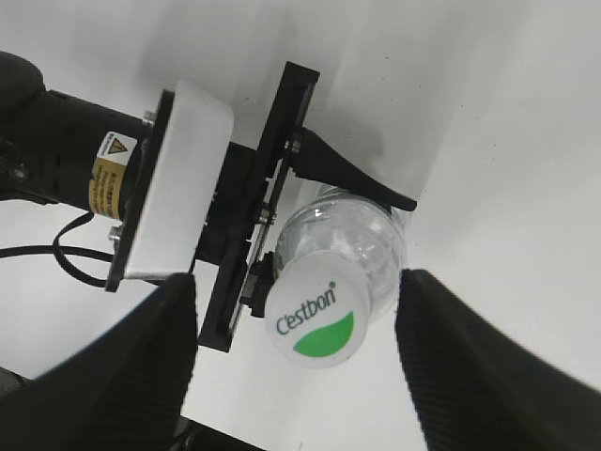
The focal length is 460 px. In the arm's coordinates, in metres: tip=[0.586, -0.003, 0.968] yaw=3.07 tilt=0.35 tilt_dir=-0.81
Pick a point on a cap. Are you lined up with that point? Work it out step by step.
Cap: pixel (317, 307)
Spot straight below the gripper: (312, 281)
Error right in the image ≈ 0.001 m
Error up in the image ≈ -0.007 m
Image right, in the arm's axes = (cos(yaw), sin(yaw)) = (cos(3.07), sin(3.07)) = (-0.997, 0.072)
Image up, in the arm's axes = (-sin(yaw), cos(yaw)) = (-0.072, -0.997)
Move = error right × image right + error up × image up = 0.001 × (-0.997, 0.072) + (-0.007) × (-0.072, -0.997) = (0.000, 0.007) m
Target = tip + move = (0.586, -0.003) + (0.000, 0.007) = (0.586, 0.004) m
Distance to move = √(0.000² + 0.007²) = 0.007 m
Lined up (within 0.02 m)? 0.007 < 0.02, so yes
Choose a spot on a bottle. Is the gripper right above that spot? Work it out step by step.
Bottle: pixel (339, 262)
Spot straight below the gripper: (312, 281)
Error right in the image ≈ 0.007 m
Error up in the image ≈ 0.003 m
Image right, in the arm's axes = (cos(yaw), sin(yaw)) = (cos(3.07), sin(3.07)) = (-0.997, 0.072)
Image up, in the arm's axes = (-sin(yaw), cos(yaw)) = (-0.072, -0.997)
Move = error right × image right + error up × image up = 0.007 × (-0.997, 0.072) + 0.003 × (-0.072, -0.997) = (-0.007, -0.002) m
Target = tip + move = (0.586, -0.003) + (-0.007, -0.002) = (0.579, -0.005) m
Distance to move = √((-0.007)² + (-0.002)²) = 0.007 m
Lined up (within 0.02 m)? 0.007 < 0.02, so yes
